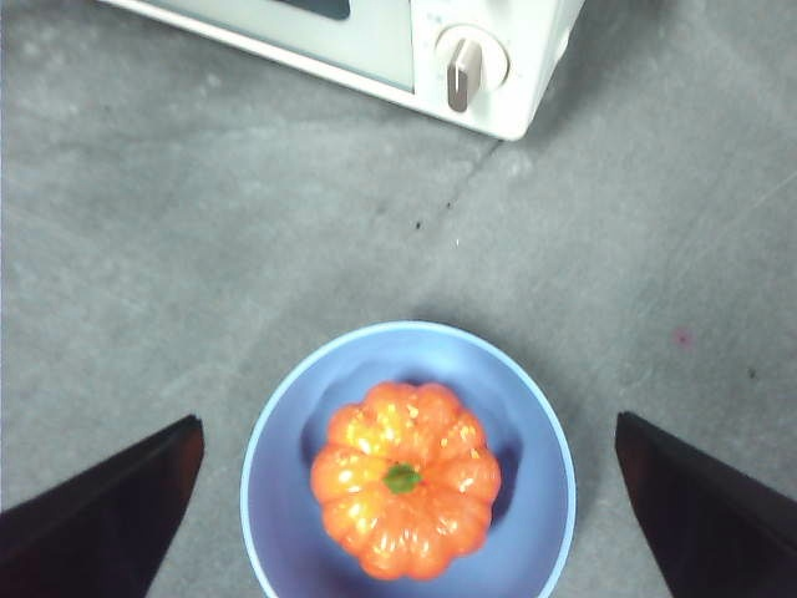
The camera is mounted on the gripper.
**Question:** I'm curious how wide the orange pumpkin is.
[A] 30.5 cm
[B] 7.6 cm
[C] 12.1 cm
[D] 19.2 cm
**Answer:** B

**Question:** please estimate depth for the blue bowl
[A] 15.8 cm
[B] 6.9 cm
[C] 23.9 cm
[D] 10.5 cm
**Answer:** C

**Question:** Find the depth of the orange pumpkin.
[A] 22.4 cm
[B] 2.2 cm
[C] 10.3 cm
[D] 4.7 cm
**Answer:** A

